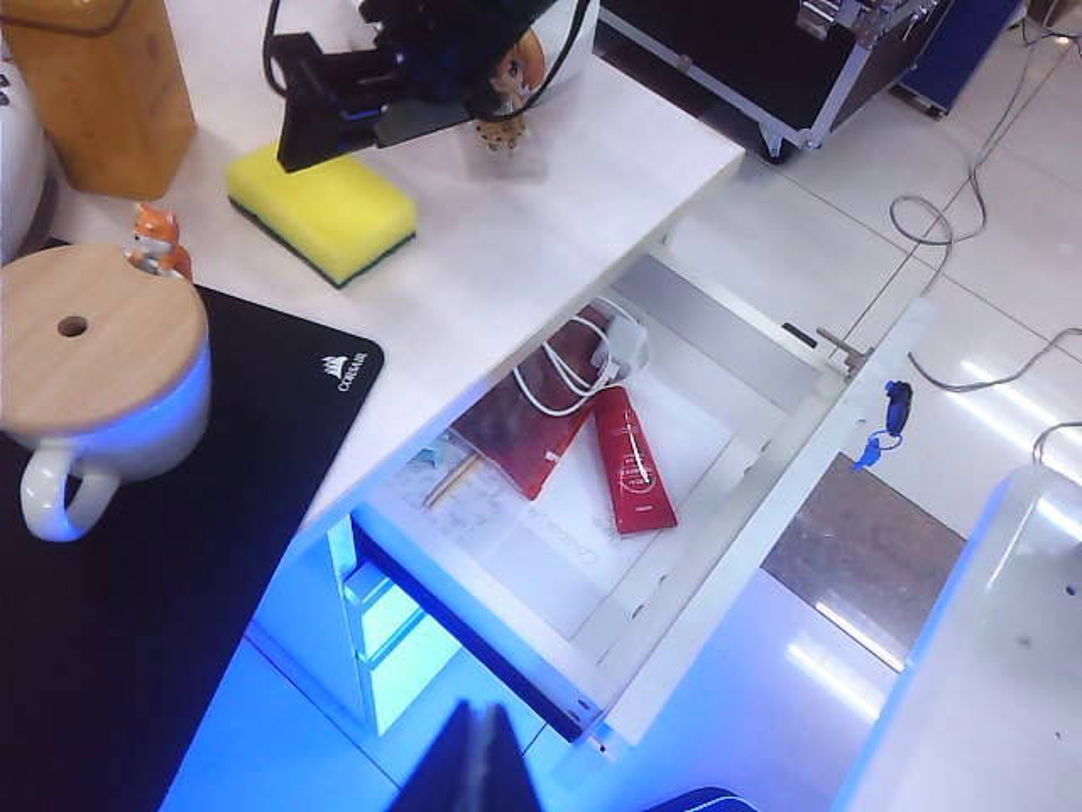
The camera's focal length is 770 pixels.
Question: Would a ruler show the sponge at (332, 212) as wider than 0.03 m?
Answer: yes

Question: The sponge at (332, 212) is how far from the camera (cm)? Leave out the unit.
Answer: 47.1

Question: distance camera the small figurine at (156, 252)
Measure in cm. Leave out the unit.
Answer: 36.1

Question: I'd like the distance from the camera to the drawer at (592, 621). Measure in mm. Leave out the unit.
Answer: 528

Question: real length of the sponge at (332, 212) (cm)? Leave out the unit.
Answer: 10.5

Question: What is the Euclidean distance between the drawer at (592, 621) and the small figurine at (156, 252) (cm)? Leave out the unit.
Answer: 34.8

